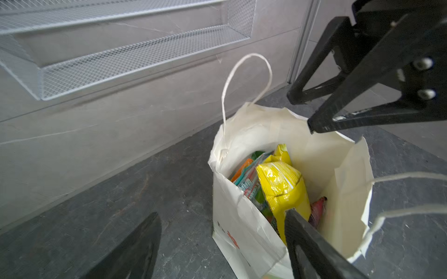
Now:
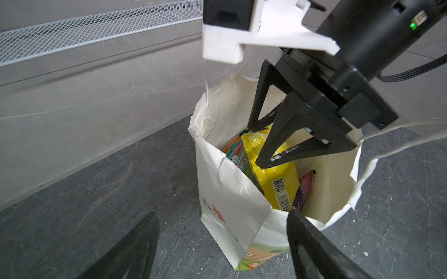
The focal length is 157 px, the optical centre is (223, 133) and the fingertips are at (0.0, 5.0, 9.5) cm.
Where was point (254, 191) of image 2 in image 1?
[271, 231]
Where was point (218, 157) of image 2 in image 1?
[236, 194]
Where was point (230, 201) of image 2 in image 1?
[246, 234]
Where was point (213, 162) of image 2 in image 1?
[232, 198]
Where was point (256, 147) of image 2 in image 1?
[269, 178]
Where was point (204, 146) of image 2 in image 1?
[223, 182]
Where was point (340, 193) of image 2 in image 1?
[351, 234]
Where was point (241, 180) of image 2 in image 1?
[258, 218]
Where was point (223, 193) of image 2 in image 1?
[240, 225]
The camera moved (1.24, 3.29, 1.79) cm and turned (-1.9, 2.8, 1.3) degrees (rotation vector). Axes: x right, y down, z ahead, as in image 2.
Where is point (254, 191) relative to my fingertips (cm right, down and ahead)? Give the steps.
Same point in image 1: (271, 231)
Lens distortion: small, but non-square pixels can throw off triangulation
Estimated depth ≈ 12.7 cm
Right of the camera ≈ 2.5 cm
Down from the camera ≈ 4.4 cm
Offset = (right, down, depth) - fingertips = (2.5, 4.4, 12.7) - (0.0, 5.0, 9.5) = (2.5, -0.6, 3.2) cm
Would the fingertips close on that exact spot? no
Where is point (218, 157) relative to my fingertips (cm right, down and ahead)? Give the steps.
Same point in image 1: (236, 194)
Lens distortion: small, but non-square pixels can throw off triangulation
Estimated depth ≈ 14.8 cm
Right of the camera = (x - centre x) · depth / focal length = (218 - 223) · 14.8 / 157 = -0.5 cm
Down from the camera = (y - centre y) · depth / focal length = (157 - 133) · 14.8 / 157 = 2.3 cm
Offset = (right, down, depth) - fingertips = (-0.5, 2.3, 14.8) - (0.0, 5.0, 9.5) = (-0.5, -2.7, 5.3) cm
Would the fingertips close on that exact spot? no
